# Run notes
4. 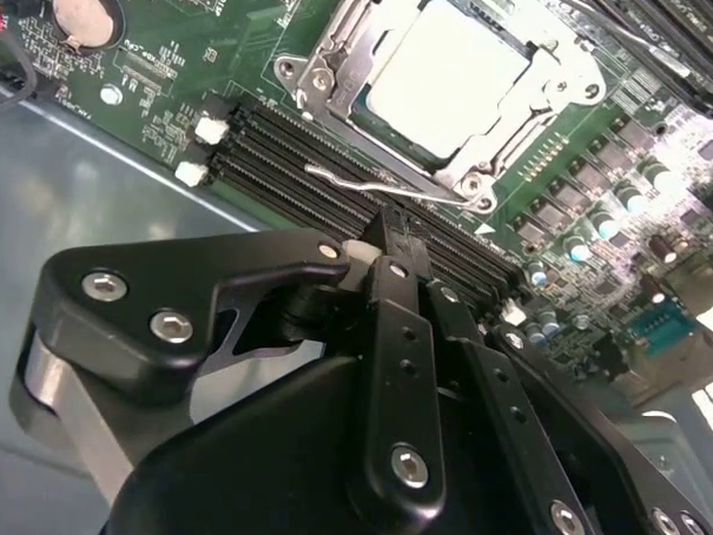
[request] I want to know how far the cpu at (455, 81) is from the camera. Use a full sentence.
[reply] The camera is separated from the cpu at (455, 81) by 15.9 centimeters.
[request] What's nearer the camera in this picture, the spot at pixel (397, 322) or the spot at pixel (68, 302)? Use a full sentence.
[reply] Between the spot at pixel (397, 322) and the spot at pixel (68, 302), the lens is nearest to the spot at pixel (68, 302).
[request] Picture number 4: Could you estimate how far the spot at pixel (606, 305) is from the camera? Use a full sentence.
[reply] Along the camera's viewing axis, the spot at pixel (606, 305) is 22.0 centimeters out.
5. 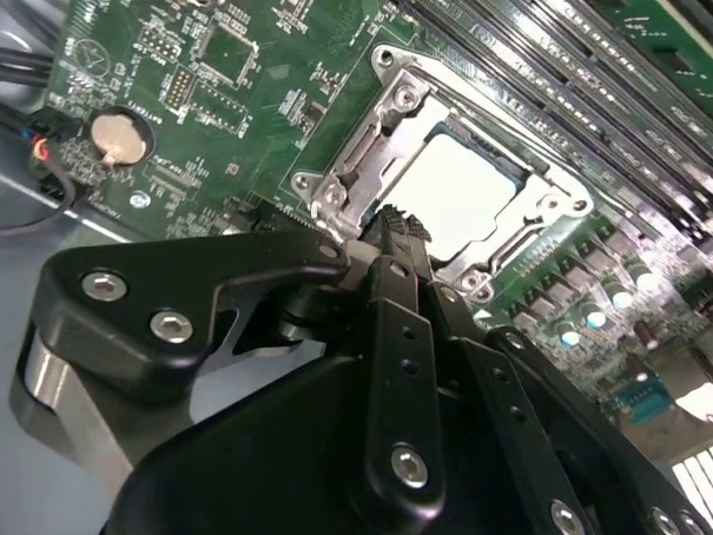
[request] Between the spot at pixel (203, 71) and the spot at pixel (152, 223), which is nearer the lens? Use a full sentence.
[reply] Of the spot at pixel (152, 223) and the spot at pixel (203, 71), nearest the camera position is the spot at pixel (203, 71).
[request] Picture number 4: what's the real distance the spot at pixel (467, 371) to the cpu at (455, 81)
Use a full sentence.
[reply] Taking depth into account, the spot at pixel (467, 371) and the cpu at (455, 81) are 10.7 centimeters apart.
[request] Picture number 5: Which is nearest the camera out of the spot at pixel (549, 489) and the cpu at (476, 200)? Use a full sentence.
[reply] Of the spot at pixel (549, 489) and the cpu at (476, 200), the lower depth value goes to the spot at pixel (549, 489).
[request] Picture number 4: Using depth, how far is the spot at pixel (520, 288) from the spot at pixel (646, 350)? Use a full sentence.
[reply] Taking depth into account, the spot at pixel (520, 288) and the spot at pixel (646, 350) are 7.7 centimeters apart.
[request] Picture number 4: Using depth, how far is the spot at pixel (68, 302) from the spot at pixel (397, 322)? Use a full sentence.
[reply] Between the spot at pixel (68, 302) and the spot at pixel (397, 322), the distance is 5.7 centimeters.
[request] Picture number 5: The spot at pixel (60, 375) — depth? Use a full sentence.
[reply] The z-distance from the camera to the spot at pixel (60, 375) is 7.1 centimeters.
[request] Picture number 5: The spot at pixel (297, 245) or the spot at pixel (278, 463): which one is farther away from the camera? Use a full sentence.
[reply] Of the pair the spot at pixel (297, 245) and the spot at pixel (278, 463), the one farther out is the spot at pixel (297, 245).
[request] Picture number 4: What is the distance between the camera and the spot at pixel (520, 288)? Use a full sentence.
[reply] Along the camera's viewing axis, the spot at pixel (520, 288) is 20.4 centimeters out.
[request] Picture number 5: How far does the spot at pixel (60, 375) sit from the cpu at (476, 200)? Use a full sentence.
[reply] The 3D distance between the cpu at (476, 200) and the spot at pixel (60, 375) comes to 14.4 centimeters.
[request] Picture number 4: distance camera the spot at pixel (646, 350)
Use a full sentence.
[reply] The range from the camera to the spot at pixel (646, 350) is 22.2 centimeters.
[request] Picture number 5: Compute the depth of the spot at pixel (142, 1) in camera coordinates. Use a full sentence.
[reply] The distance between the lens and the spot at pixel (142, 1) is 15.1 centimeters.
